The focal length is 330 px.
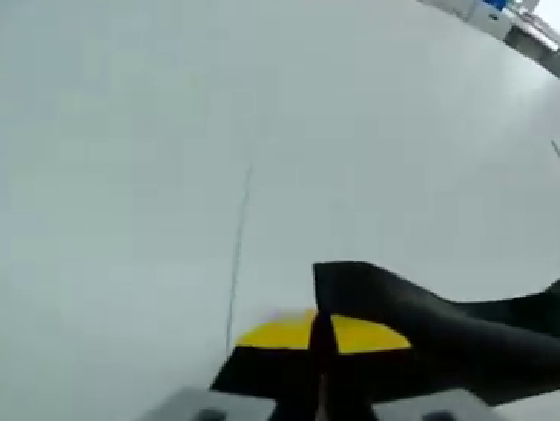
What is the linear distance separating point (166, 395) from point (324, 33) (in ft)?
1.31

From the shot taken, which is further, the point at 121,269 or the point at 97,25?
the point at 97,25

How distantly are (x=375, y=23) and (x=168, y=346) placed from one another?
50.9 cm

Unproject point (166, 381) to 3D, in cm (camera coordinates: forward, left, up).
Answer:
(12.3, 5.2, -7.6)

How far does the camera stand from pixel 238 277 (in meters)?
0.16

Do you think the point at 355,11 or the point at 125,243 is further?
the point at 355,11

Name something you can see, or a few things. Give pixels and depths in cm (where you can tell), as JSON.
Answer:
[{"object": "wide white table", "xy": [121, 126], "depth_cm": 20.0}, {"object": "dark grey sleeve", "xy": [474, 326]}]

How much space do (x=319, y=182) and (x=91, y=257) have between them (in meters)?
0.15

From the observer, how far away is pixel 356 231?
19.2cm

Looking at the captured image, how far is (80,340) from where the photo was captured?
122 millimetres

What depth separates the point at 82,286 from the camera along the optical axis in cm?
13.7

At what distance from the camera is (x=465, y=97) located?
0.36 m

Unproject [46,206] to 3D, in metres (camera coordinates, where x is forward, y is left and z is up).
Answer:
(0.154, 0.138, -0.002)

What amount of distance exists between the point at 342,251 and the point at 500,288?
0.407 ft

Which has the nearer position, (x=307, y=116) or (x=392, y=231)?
(x=392, y=231)

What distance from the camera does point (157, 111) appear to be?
0.707 feet

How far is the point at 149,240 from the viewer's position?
160 mm

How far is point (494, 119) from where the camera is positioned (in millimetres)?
346
